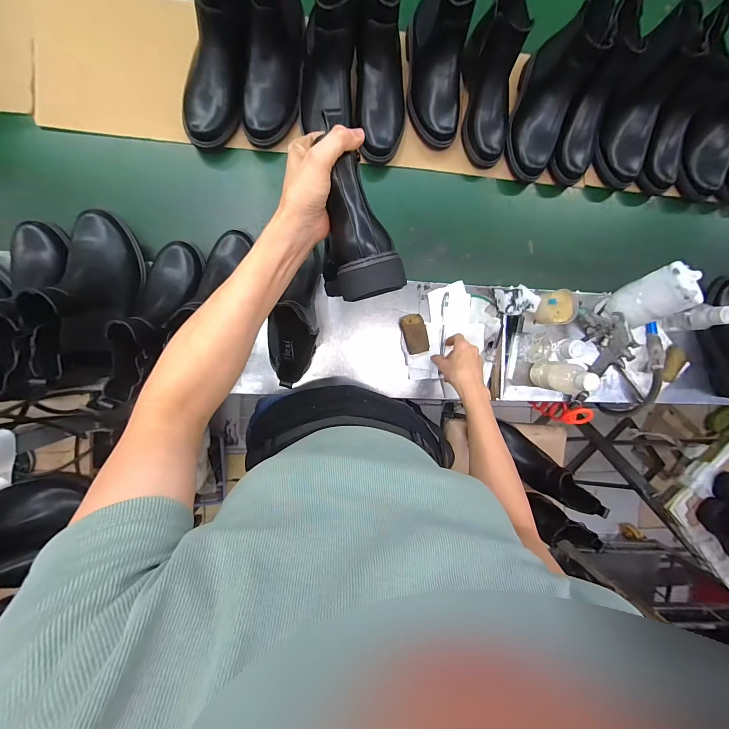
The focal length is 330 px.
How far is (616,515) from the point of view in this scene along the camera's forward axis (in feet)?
5.118

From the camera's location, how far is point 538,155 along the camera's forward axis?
65.4cm

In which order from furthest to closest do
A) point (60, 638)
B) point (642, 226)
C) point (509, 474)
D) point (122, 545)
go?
point (642, 226), point (509, 474), point (122, 545), point (60, 638)

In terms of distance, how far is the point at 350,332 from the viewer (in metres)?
0.637

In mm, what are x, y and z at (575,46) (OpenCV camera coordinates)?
(347, -524, 543)

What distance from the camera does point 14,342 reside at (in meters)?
0.426

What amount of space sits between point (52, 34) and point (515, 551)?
0.964 meters

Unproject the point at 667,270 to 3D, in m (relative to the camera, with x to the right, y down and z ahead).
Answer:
(0.522, -0.162, 0.569)

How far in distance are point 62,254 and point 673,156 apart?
1136 millimetres

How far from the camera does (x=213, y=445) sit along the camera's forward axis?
114.5 centimetres

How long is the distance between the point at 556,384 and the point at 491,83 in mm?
551

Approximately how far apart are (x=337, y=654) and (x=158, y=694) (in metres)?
0.083

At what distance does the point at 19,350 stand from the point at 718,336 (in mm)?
1218

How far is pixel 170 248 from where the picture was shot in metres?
0.537

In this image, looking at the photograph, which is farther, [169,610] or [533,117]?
[533,117]

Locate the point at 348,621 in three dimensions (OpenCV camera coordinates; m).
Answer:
(-0.009, 0.143, 0.184)

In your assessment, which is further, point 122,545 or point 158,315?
point 158,315

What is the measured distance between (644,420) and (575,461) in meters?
0.358

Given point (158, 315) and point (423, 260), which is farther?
point (423, 260)

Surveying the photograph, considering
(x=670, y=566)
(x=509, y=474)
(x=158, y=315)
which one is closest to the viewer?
(x=509, y=474)

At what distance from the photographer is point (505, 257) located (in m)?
0.700

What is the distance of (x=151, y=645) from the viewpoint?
0.146 meters

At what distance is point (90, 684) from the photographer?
0.130 m
